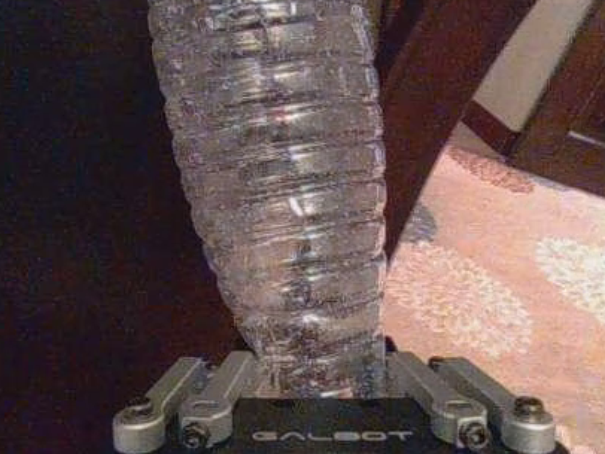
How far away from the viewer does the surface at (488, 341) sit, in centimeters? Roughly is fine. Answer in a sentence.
In this image, the depth of the surface at (488, 341) is roughly 106 centimeters.

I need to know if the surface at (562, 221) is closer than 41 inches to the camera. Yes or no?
no

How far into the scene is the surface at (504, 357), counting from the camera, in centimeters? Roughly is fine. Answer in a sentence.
Along the camera's viewing axis, the surface at (504, 357) is 103 centimeters out.

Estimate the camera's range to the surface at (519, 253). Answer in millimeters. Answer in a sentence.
The camera is separated from the surface at (519, 253) by 1422 millimeters.

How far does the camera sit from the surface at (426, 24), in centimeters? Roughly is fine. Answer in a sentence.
Along the camera's viewing axis, the surface at (426, 24) is 36 centimeters out.

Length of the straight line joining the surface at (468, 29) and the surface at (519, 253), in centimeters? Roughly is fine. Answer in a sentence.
Between the surface at (468, 29) and the surface at (519, 253), the distance is 116 centimeters.

